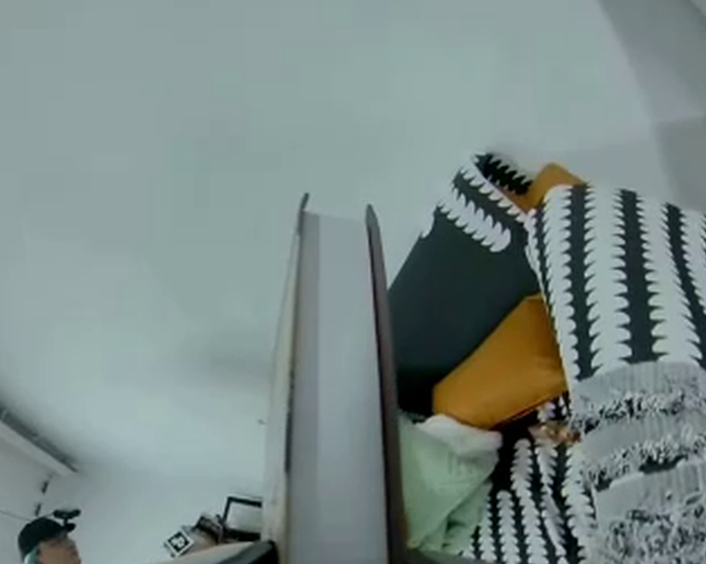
Report the depth value at the surface at (578, 428). Round it.
Answer: Approximately 0.3 meters
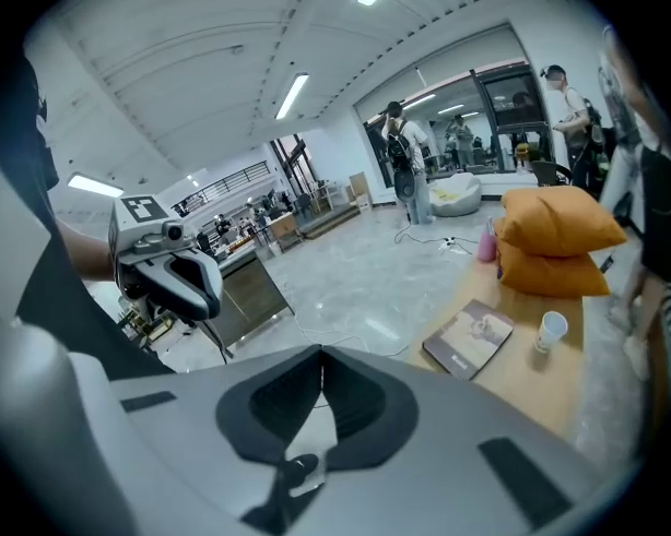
Report the depth value at the surface at (269, 348). Round it.
Answer: Approximately 1.3 meters
